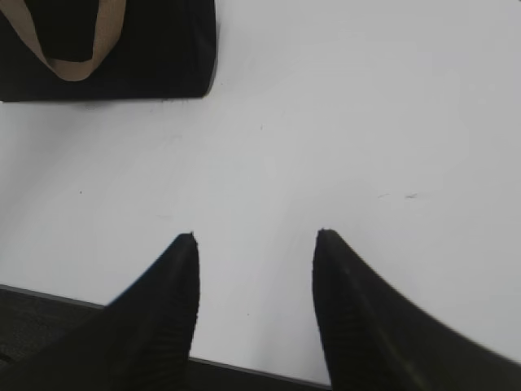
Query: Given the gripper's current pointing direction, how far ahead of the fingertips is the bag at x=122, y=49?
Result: 13.1 in
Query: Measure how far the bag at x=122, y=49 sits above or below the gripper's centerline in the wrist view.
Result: 1.0 in up
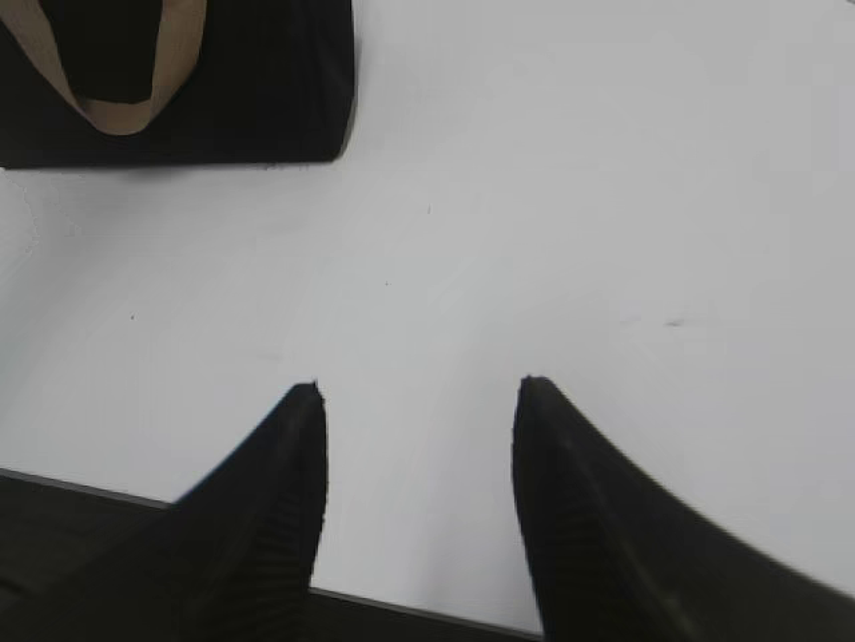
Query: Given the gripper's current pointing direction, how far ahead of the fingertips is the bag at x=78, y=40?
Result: 12.8 in
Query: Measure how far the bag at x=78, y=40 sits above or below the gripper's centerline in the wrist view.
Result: 1.9 in up
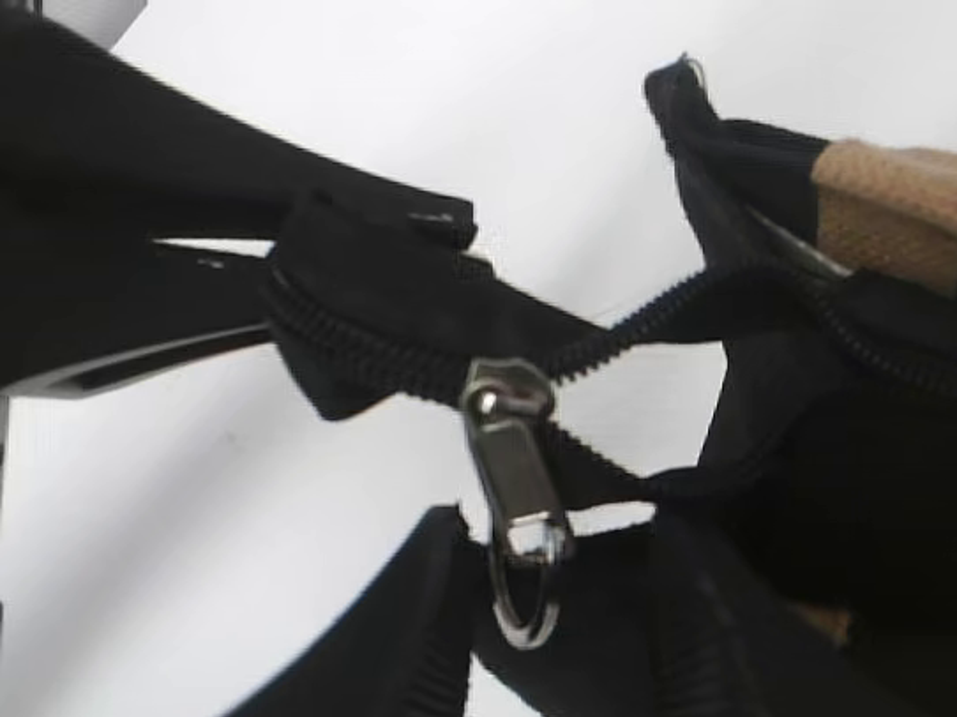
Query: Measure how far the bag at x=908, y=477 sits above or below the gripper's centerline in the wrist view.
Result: 0.4 in up
